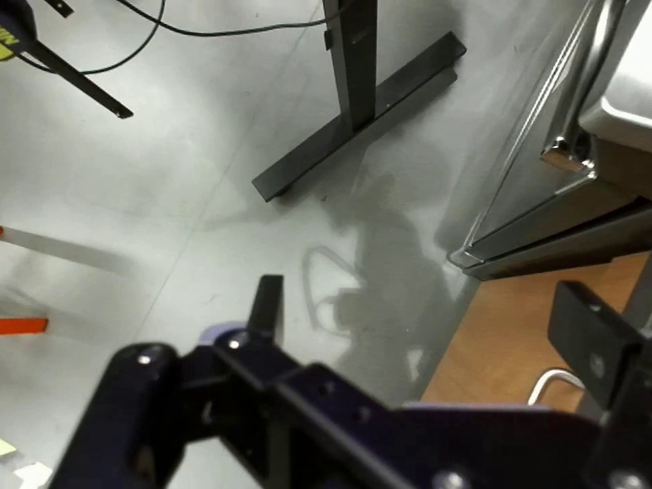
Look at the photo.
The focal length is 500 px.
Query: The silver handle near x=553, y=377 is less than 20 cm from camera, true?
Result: no
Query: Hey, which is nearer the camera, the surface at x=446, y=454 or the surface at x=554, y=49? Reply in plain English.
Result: I'd say the surface at x=446, y=454.
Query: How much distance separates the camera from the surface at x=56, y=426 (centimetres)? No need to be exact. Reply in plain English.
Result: Maybe 128 cm.
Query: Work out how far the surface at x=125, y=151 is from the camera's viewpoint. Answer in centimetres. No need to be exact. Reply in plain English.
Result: 134 cm or so.
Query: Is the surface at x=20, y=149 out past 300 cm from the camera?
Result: no
